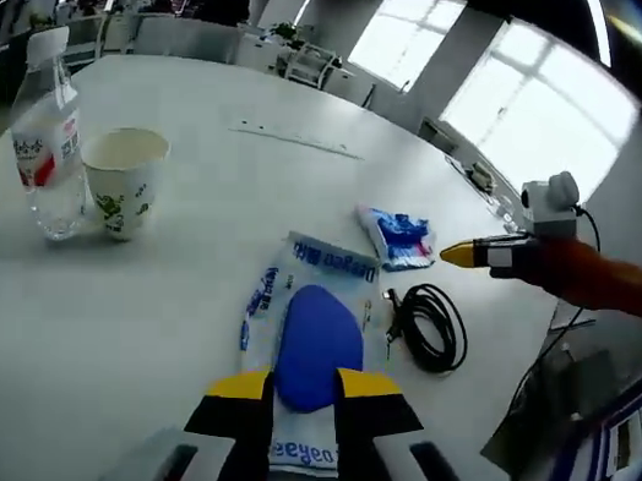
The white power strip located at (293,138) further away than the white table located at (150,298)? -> Yes
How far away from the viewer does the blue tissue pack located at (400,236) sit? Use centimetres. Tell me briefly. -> The depth is 35.2 cm.
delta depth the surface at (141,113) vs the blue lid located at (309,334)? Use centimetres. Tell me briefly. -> Around 12.1 cm, I think.
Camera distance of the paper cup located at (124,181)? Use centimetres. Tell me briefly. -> Close to 13.5 cm.
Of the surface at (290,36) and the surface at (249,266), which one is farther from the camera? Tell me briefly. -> The surface at (290,36), I'd say.
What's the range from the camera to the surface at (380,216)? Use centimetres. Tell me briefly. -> 35.0 cm, roughly.
